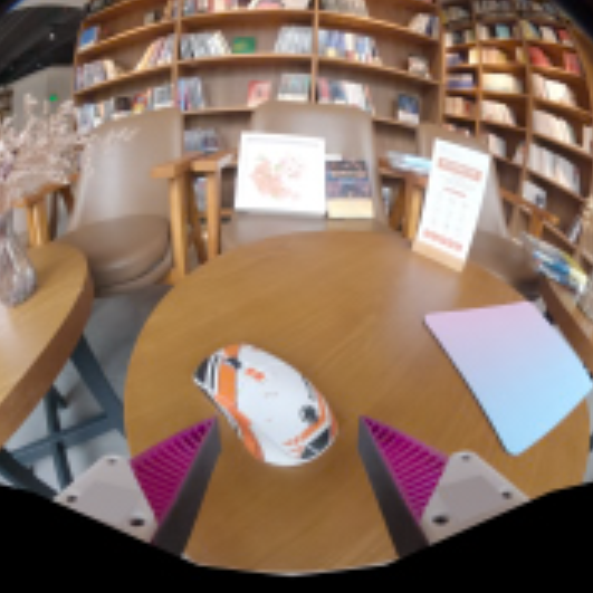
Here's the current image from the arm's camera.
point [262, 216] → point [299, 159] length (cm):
23.3
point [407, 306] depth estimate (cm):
36.1
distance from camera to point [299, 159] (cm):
88.8
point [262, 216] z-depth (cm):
87.6
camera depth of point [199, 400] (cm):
22.8
